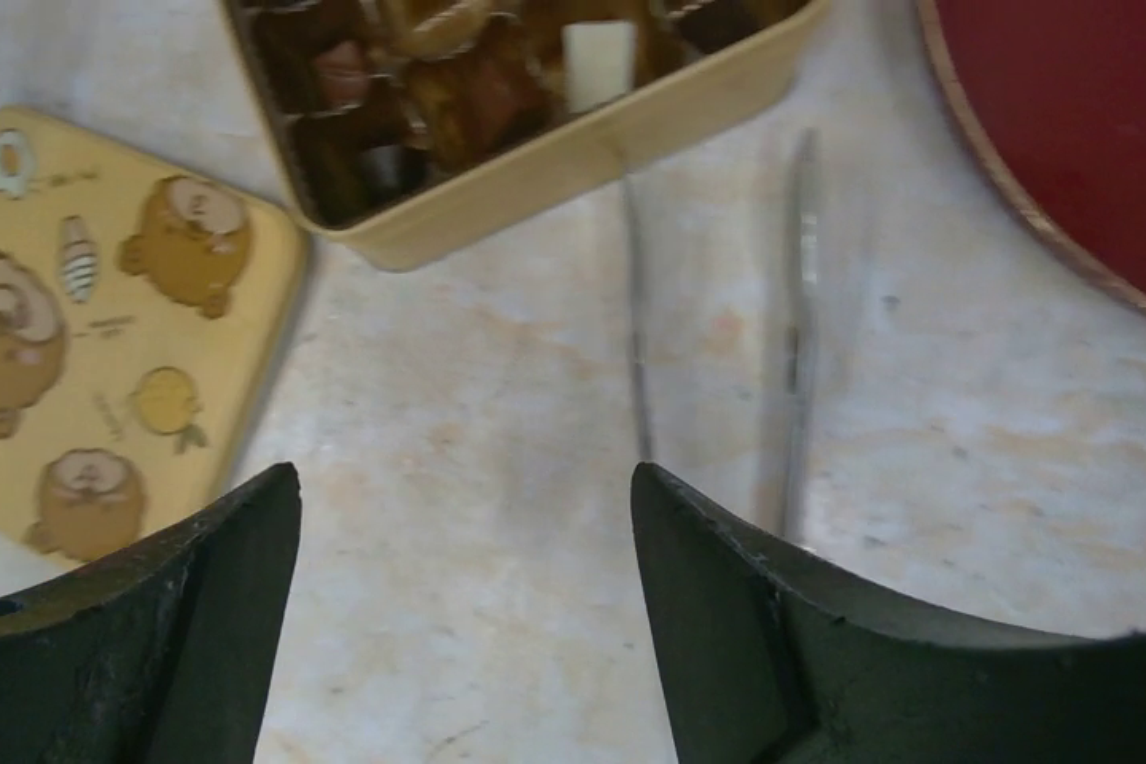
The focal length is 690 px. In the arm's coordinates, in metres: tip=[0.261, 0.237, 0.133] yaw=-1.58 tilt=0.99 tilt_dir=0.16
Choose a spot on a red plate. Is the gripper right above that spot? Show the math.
Red plate: at (1044, 64)
Spot straight below the gripper: (550, 471)
Gap right in the image ~ 0.169 m
Gap up in the image ~ 0.137 m
Image right, in the arm's axes = (cos(yaw), sin(yaw)) = (cos(-1.58), sin(-1.58)) = (-0.009, -1.000)
Image up, in the arm's axes = (-sin(yaw), cos(yaw)) = (1.000, -0.009)
Move = gap right * image right + gap up * image up = 0.169 * (-0.009, -1.000) + 0.137 * (1.000, -0.009) = (0.135, -0.170) m
Target = tip + move = (0.261, 0.237) + (0.135, -0.170) = (0.396, 0.067) m
Distance to move = sqrt(0.135**2 + (-0.170)**2) = 0.217 m
Lined up (within 0.02 m)? 0.217 >= 0.02, so no
